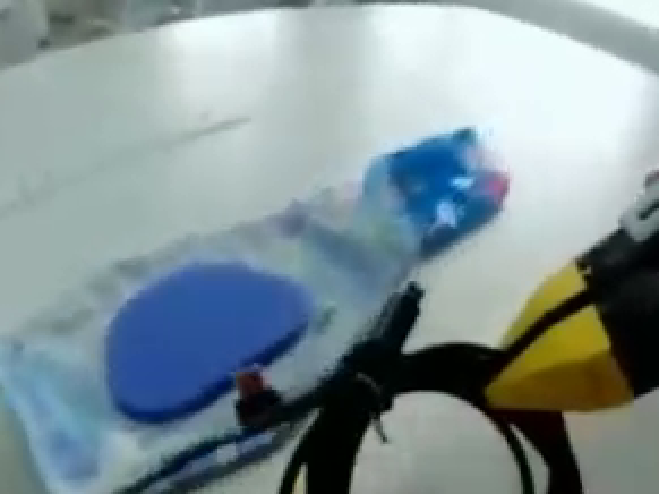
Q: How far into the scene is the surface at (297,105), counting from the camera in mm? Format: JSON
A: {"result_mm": 522}
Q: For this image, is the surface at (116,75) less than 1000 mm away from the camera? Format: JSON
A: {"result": true}
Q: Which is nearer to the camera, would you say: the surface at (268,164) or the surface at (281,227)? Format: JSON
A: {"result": "surface at (281,227)"}
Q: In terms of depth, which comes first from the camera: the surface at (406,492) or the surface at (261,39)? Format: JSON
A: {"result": "surface at (406,492)"}
